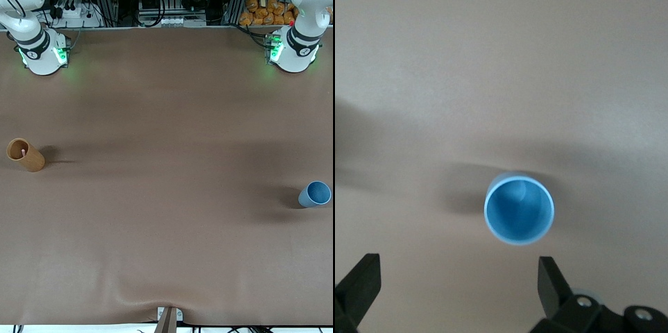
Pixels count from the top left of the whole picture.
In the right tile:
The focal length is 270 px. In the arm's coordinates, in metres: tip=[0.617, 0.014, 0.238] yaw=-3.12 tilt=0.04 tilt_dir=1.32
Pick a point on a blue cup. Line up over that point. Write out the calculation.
Blue cup: pixel (519, 209)
Going straight down, the gripper lands at: (471, 190)
Offset right in the picture: about 0.070 m
Offset up in the picture: about -0.027 m
Picture right, in the arm's axes = (cos(yaw), sin(yaw)) = (cos(-3.12), sin(-3.12)) = (-1.000, -0.022)
Picture up, in the arm's axes = (-sin(yaw), cos(yaw)) = (0.022, -1.000)
Move = offset right * picture right + offset up * picture up = 0.070 * (-1.000, -0.022) + (-0.027) * (0.022, -1.000) = (-0.071, 0.025) m
New position = tip + move = (0.617, 0.014) + (-0.071, 0.025) = (0.546, 0.039) m
Distance to move = sqrt((-0.071)^2 + 0.025^2) = 0.075 m
Already lined up (within 0.02 m)? 0.075 >= 0.02, so no
